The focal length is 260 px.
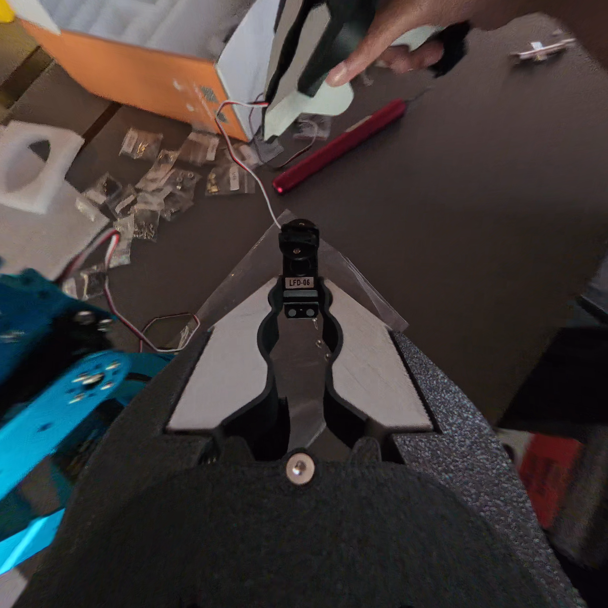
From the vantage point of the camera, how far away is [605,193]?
236mm

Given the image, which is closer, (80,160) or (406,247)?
(406,247)

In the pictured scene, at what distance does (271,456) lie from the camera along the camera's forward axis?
228 millimetres

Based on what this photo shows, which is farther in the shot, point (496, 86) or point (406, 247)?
point (496, 86)

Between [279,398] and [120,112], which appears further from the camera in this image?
[120,112]

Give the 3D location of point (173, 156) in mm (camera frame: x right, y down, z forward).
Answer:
(-165, -186, 323)

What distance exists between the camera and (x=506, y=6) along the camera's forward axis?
0.157m

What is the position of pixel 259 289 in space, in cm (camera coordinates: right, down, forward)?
(-2.1, -0.7, 11.9)

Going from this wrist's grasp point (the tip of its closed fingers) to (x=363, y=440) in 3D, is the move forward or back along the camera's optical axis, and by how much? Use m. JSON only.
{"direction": "back", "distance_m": 0.093}

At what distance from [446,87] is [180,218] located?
13.27 inches

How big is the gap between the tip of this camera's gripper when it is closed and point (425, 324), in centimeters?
14.5

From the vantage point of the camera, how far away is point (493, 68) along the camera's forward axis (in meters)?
0.280

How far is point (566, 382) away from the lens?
8.17 inches

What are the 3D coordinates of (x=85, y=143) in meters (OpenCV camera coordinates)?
(-0.305, -0.224, 0.356)

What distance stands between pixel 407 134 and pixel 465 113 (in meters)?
0.063

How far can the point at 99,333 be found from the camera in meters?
0.124

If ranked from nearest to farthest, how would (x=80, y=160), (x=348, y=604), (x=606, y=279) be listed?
(x=348, y=604) → (x=606, y=279) → (x=80, y=160)

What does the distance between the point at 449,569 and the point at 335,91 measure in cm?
26.2

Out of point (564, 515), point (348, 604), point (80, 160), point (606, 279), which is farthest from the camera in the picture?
point (80, 160)

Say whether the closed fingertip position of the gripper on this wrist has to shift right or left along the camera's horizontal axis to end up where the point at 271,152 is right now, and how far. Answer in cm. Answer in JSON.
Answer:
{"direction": "left", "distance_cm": 3.8}

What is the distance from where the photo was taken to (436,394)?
7.1cm

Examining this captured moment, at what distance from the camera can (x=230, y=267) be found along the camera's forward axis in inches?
11.06

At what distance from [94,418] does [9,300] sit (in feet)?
0.320

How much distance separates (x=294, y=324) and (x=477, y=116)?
0.965 ft

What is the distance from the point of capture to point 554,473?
193 millimetres

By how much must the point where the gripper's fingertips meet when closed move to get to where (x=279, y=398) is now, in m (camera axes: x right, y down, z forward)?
(-0.023, 0.103, 0.087)

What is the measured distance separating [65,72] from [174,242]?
14.58 inches
